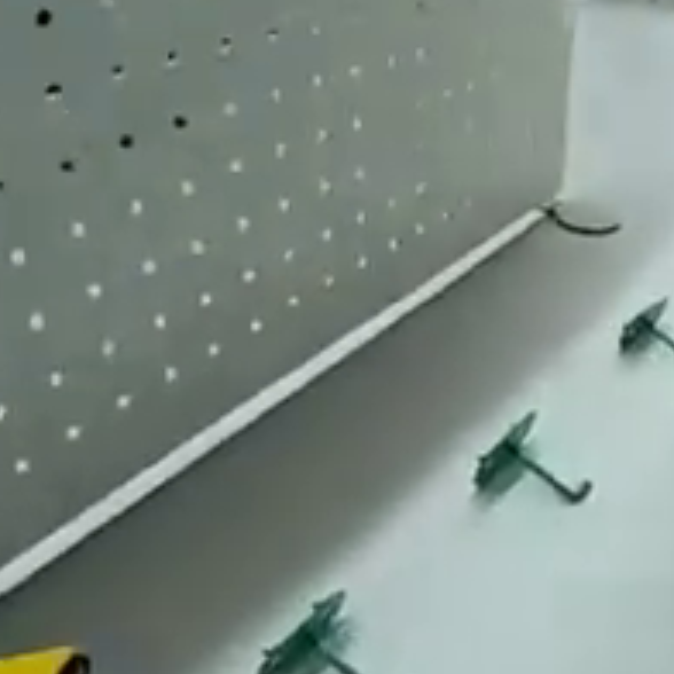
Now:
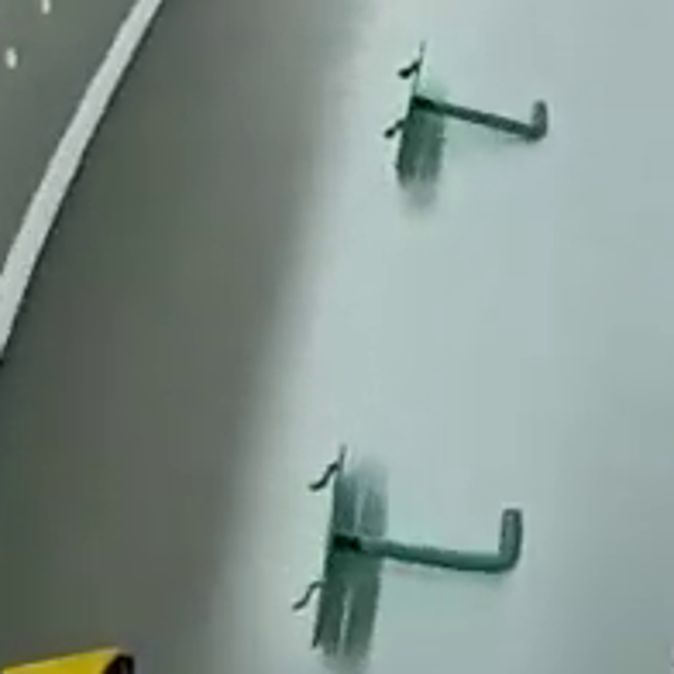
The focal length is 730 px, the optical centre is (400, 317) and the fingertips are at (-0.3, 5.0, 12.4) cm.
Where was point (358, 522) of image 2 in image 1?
[330, 641]
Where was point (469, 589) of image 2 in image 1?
out of view
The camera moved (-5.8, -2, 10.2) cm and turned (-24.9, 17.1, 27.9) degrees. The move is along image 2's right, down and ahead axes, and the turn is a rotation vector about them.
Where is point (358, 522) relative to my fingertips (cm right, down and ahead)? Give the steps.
In image 1: (330, 641)
Lens distortion: too large to triangulate
Estimated depth: about 15.9 cm
Right of the camera = (x - centre x) * depth / focal length = (358 - 400) * 15.9 / 730 = -0.9 cm
Down from the camera = (y - centre y) * depth / focal length = (522 - 317) * 15.9 / 730 = 4.5 cm
From the fingertips = (right, down, depth) - fingertips = (-0.9, 4.5, 15.9) - (-0.3, 5.0, 12.4) = (-0.6, -0.5, 3.5) cm
Would closing now pinch that exact spot? no
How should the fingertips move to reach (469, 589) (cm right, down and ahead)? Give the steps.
In image 1: out of view, so can't triangulate
Estimated depth: about 14.9 cm
Right of the camera: about 1.5 cm
Down from the camera: about 5.9 cm
From the fingertips = (right, down, depth) - fingertips = (1.5, 5.9, 14.9) - (-0.3, 5.0, 12.4) = (1.8, 0.9, 2.5) cm
Would closing now pinch that exact spot? no
